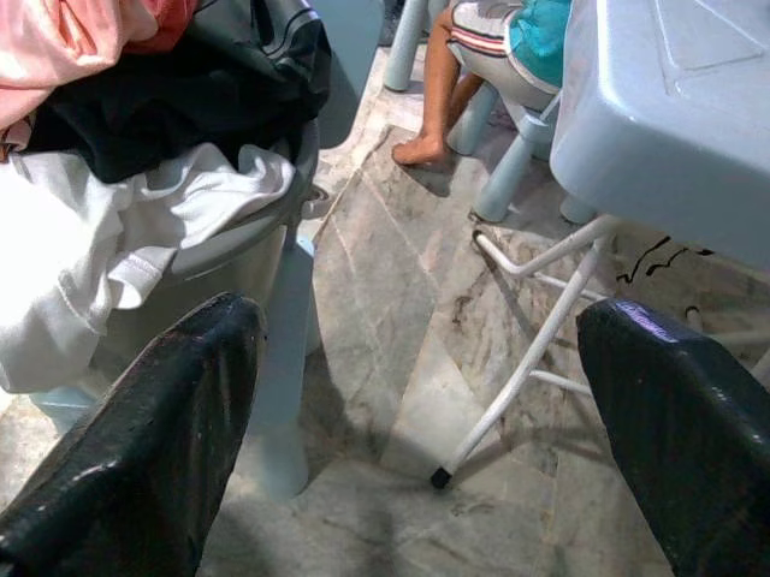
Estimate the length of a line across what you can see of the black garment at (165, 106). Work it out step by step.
Real size: about 16.9 cm
Edges: (35, 127), (327, 80)
Size in pixels = sqrt((327 - 35)^2 + (127 - 80)^2) = 296 px
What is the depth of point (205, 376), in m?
0.068
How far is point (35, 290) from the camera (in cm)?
22.6
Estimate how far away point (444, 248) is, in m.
1.046
